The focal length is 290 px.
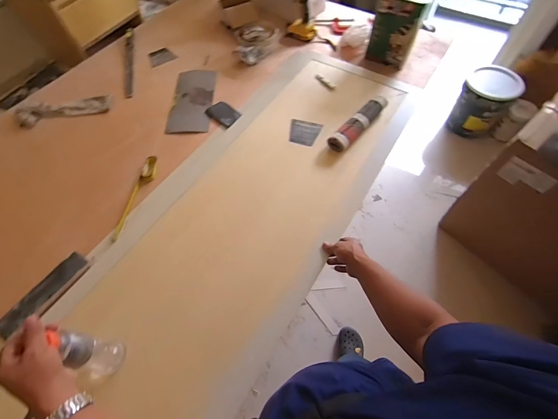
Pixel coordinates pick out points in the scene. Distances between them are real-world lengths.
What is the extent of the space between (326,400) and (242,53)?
1.139 meters

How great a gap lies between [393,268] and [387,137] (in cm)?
94.8

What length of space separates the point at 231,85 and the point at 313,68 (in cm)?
30.5

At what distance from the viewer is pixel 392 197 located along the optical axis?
1713 mm

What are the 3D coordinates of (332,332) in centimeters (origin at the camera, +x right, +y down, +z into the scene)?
(25.6, 58.5, 139.6)

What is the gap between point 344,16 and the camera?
50.87 inches

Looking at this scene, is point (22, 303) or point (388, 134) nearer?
point (22, 303)

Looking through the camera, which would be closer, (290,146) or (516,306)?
(290,146)

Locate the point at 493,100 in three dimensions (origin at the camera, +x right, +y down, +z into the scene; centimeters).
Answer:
(119.7, -60.5, 163.9)

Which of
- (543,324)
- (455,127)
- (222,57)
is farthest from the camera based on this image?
(455,127)

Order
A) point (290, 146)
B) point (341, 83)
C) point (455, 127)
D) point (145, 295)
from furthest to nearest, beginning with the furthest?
point (455, 127), point (341, 83), point (290, 146), point (145, 295)

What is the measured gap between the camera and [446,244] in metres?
1.592

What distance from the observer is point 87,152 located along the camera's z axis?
3.129 feet

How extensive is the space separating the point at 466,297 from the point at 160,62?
6.237ft

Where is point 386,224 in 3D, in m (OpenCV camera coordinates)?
(0.605, 0.086, 1.651)

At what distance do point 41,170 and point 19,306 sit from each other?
0.438 meters

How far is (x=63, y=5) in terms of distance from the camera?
134.5 centimetres

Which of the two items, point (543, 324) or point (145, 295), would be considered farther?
point (543, 324)

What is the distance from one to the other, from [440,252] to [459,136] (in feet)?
2.734

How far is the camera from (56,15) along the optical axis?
134.0 cm

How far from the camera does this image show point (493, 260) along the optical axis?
1.464 metres

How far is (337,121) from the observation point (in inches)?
36.61

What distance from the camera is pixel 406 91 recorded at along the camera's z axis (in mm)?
1040
